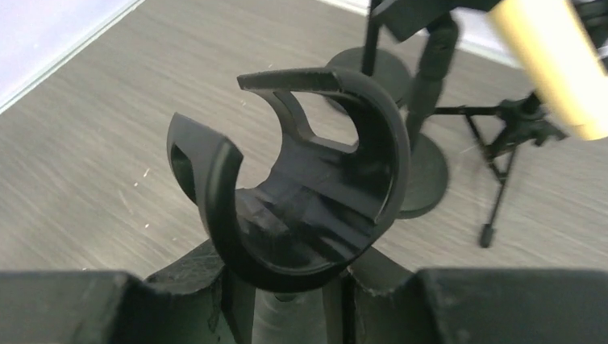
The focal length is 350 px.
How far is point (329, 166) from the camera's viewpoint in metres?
0.101

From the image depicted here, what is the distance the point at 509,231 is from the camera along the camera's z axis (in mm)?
347

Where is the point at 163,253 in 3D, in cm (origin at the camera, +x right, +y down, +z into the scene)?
(-14.4, 8.3, 35.1)

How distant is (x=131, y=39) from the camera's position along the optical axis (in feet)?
1.698

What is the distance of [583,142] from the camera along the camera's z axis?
39.2 centimetres

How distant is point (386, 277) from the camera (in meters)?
0.075

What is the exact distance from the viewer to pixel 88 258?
352 mm

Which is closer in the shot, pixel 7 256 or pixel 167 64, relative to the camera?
pixel 7 256

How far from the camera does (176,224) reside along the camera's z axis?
1.202 feet

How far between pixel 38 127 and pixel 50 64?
0.120m

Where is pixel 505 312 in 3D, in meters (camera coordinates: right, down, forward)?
(0.018, 0.013, 0.031)

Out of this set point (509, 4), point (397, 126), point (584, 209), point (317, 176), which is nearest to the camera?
point (397, 126)

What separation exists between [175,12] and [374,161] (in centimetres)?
56.6

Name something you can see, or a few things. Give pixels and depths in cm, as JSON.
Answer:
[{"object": "thin tripod leg", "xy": [498, 201], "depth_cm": 32.7}]

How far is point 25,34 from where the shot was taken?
1.675 ft

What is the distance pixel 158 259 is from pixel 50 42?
1.361ft

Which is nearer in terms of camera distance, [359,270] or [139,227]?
[359,270]

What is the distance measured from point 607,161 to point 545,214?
104 millimetres
